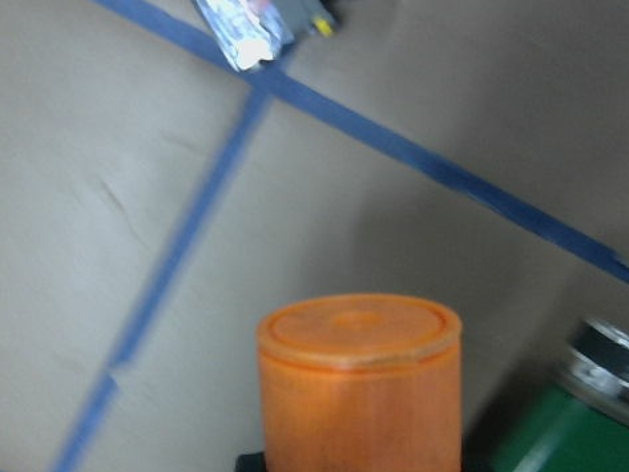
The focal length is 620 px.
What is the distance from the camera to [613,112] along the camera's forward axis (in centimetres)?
26.4

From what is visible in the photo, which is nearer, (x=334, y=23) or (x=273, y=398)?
(x=273, y=398)

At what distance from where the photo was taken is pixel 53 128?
265 mm

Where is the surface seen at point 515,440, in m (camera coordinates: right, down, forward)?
(0.076, 0.077, 0.229)

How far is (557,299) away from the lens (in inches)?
11.12

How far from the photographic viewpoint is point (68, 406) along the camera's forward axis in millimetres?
295

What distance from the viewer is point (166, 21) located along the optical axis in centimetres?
25.6

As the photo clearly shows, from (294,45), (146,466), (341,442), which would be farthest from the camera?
(146,466)

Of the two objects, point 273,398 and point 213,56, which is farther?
point 213,56

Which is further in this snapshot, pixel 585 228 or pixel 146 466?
pixel 146 466

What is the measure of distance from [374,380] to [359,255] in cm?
15.6

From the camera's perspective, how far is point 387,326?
0.451 feet

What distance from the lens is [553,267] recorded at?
0.28 meters

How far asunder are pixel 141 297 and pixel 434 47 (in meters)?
0.17

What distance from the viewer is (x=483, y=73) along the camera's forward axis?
0.26 metres

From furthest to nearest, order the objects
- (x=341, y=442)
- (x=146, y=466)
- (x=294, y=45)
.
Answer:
(x=146, y=466) → (x=294, y=45) → (x=341, y=442)

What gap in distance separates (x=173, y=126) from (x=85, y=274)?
0.08 m

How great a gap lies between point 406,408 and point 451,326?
0.02 meters

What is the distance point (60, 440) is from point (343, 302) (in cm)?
21.5

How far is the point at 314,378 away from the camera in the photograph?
0.411ft

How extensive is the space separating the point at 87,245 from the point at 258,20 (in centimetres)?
12.6

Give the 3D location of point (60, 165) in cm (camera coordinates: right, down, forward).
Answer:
(-11.0, -3.0, 26.9)

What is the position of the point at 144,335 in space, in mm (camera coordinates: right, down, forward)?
(-80, 47, 287)
